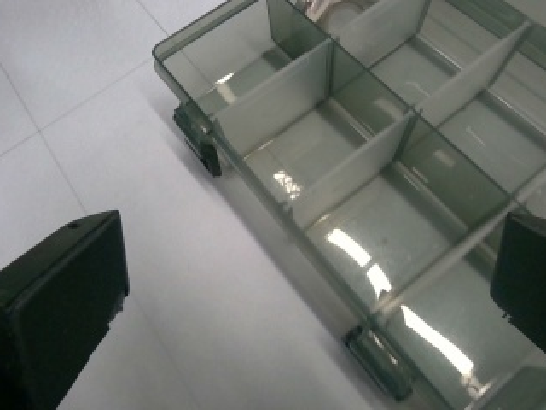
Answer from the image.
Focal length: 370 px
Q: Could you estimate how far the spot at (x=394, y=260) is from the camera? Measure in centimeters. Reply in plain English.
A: The spot at (x=394, y=260) has a depth from the camera of 16.1 cm.
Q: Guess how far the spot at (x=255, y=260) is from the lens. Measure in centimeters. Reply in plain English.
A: The depth at the spot at (x=255, y=260) is 16.9 cm.
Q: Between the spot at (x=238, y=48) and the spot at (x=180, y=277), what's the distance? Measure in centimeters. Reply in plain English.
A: Between the spot at (x=238, y=48) and the spot at (x=180, y=277), the distance is 12.1 cm.
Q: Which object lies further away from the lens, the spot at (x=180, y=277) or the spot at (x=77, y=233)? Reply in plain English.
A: Of the spot at (x=180, y=277) and the spot at (x=77, y=233), the more remote from the camera is the spot at (x=180, y=277).
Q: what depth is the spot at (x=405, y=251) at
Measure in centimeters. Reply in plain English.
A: The spot at (x=405, y=251) is at a depth of 16.2 cm.
